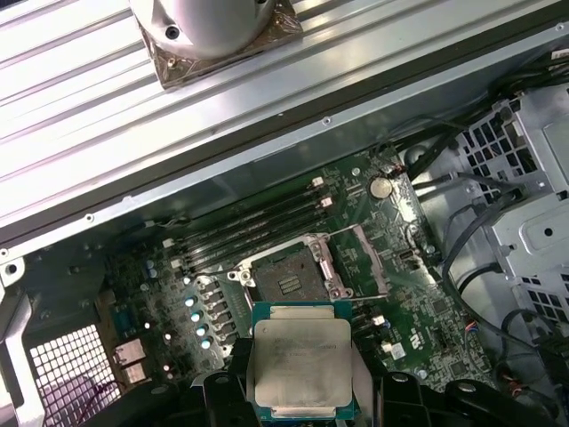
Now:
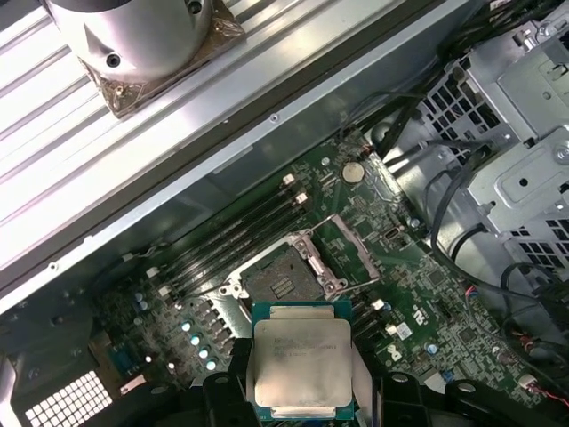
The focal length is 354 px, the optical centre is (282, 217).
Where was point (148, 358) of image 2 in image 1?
[146, 325]
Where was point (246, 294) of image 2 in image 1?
[253, 284]
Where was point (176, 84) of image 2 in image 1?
[226, 67]
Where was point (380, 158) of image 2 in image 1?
[410, 180]
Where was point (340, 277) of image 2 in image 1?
[347, 286]
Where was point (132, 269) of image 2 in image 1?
[148, 236]
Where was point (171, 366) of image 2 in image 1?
[167, 336]
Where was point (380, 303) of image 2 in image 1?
[381, 320]
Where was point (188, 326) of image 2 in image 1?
[191, 302]
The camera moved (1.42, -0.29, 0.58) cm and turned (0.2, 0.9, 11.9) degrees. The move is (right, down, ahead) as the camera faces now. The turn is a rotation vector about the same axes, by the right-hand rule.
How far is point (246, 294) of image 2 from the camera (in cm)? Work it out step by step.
Match in image 1: (253, 284)
Lens distortion: small
Without the rotation = (253, 284) rotated by (-0.2, -0.9, -11.9) degrees = (262, 290)
Shift in x = 262 − 246 = 16 px
Pixels from centre = 262 − 282 = -20 px
Depth = (focal length × move right − pixels from centre × move ahead) ÷ shift = (354 × 1.42 − (-20) × 0.58) ÷ 16 = (502.68 − (-11.6)) ÷ 16 = 514.28 ÷ 16 = 32.1 cm
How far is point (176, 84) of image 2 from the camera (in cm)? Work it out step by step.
Match in image 1: (226, 67)
Lens distortion: small
Without the rotation = (226, 67) rotated by (-0.2, -0.9, -11.9) degrees = (191, 83)
Shift in x = 191 − 176 = 15 px
Pixels from centre = 191 − 282 = -91 px
Depth = (focal length × move right − pixels from centre × move ahead) ÷ shift = (354 × 1.42 − (-91) × 0.58) ÷ 15 = (502.68 − (-52.78)) ÷ 15 = 555.46 ÷ 15 = 37.0 cm
